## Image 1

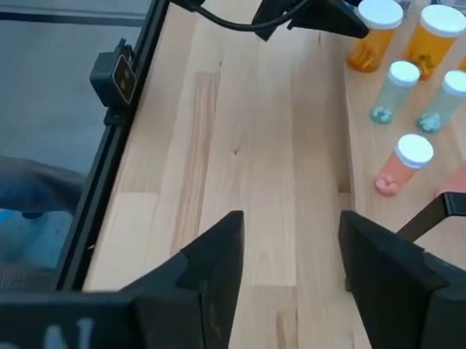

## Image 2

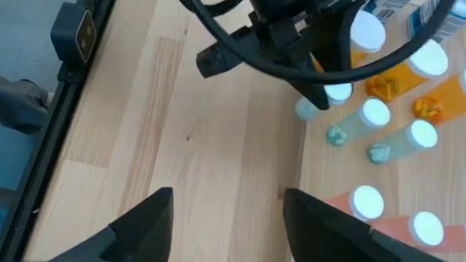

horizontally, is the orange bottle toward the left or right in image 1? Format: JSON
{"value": "right"}
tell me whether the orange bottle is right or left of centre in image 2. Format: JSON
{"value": "right"}
